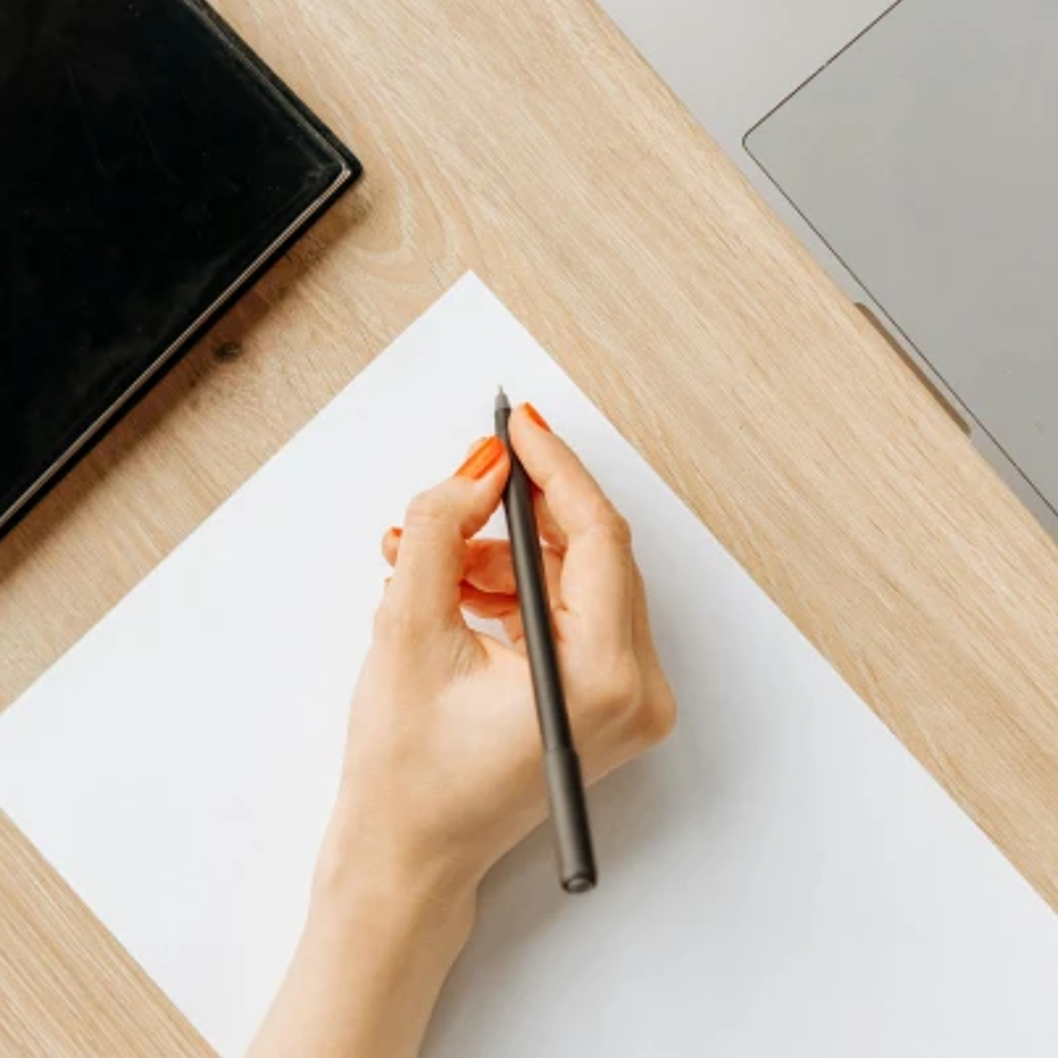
### The black pen at pixel x=546, y=669 — how long is it, in metres?
about 0.132 m

### Please compute the straight-line distance between the black pen at pixel x=546, y=669 and the blank paper at pixel x=711, y=846. Give it in metres.
about 0.085 m

### What is the depth value of the blank paper at pixel x=711, y=846, in metres?
about 0.543 m

### Estimate the distance between the camera and the black pen at pixel x=546, y=669. Give it in metres.
about 0.502 m

